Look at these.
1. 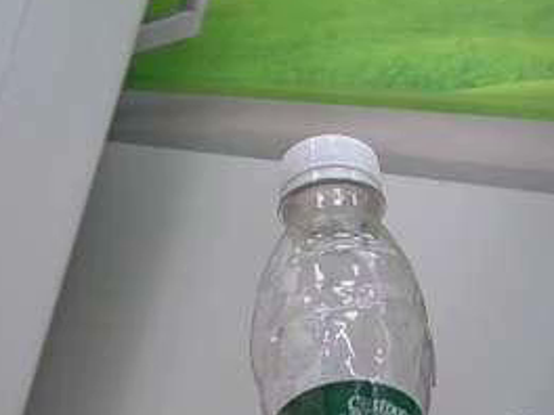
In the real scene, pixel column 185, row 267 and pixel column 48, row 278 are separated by 23.5 cm, point to point.
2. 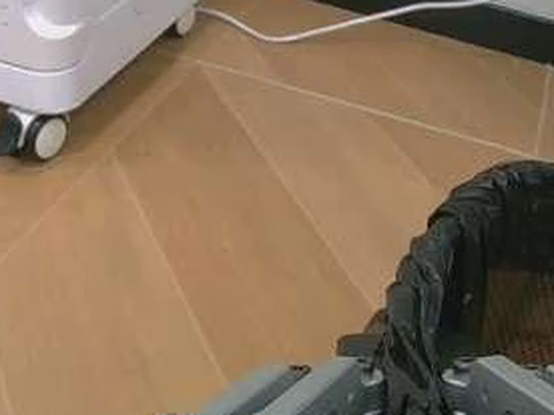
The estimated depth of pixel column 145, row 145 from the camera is 79.9 cm.
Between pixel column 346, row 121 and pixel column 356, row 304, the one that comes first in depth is pixel column 356, row 304.
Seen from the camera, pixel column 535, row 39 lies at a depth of 100.4 cm.
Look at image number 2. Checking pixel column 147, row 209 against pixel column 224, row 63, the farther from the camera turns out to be pixel column 224, row 63.
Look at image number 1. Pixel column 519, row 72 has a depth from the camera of 99.1 cm.
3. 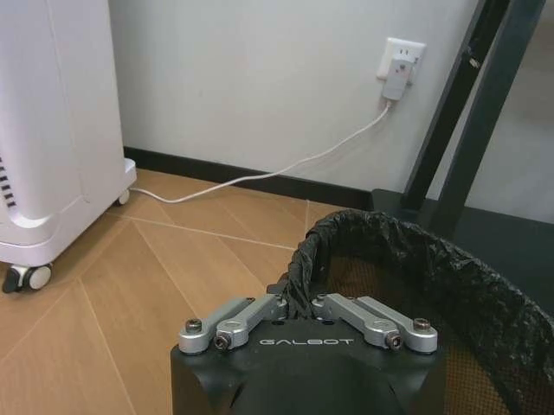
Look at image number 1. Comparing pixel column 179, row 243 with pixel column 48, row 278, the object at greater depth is pixel column 179, row 243.
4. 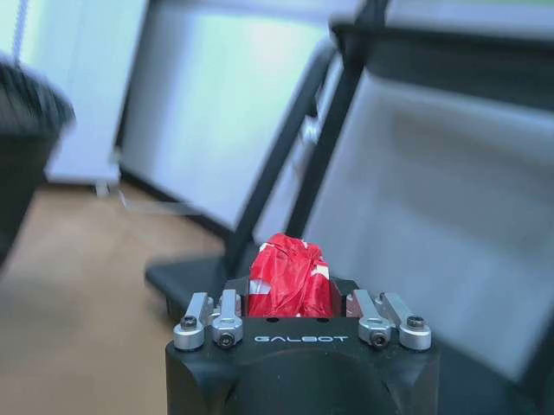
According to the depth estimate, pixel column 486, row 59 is 46.8 cm from the camera.
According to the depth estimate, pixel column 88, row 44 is 94.3 cm from the camera.
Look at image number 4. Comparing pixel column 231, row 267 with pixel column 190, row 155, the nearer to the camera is pixel column 231, row 267.
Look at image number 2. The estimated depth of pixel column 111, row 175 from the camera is 75.8 cm.
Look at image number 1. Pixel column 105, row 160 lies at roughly 131.1 cm from the camera.
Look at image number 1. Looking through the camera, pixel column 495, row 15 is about 103.0 cm away.
